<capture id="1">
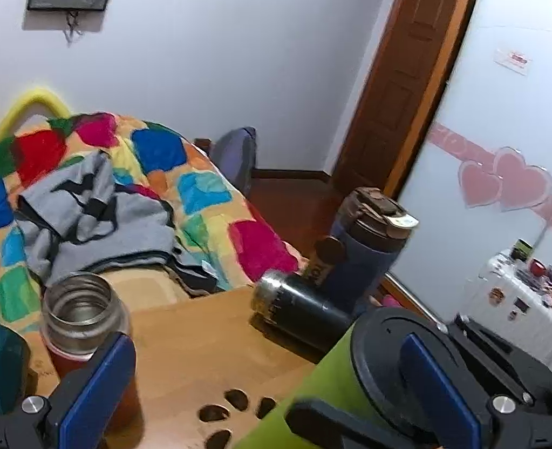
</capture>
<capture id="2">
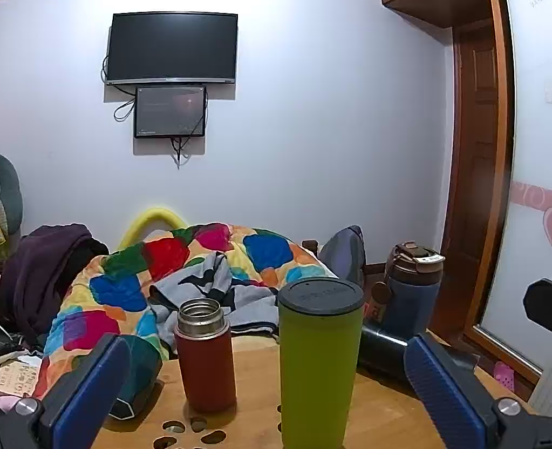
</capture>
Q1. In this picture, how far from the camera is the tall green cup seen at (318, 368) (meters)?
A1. about 0.22 m

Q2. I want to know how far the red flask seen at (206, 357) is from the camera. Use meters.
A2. about 0.31 m

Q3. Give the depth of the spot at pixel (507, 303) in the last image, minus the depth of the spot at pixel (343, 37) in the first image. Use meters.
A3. -0.80 m

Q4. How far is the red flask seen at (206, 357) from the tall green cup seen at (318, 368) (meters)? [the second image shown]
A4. about 0.14 m

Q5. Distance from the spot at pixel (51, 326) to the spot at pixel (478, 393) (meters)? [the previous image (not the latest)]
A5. about 0.20 m

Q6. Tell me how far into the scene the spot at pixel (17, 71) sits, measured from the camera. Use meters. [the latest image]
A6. about 1.38 m

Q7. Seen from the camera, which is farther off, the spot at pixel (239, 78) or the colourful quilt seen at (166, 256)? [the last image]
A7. the spot at pixel (239, 78)

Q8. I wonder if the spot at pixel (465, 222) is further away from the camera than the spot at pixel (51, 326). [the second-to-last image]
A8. yes

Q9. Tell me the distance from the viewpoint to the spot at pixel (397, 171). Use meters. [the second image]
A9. about 2.33 m

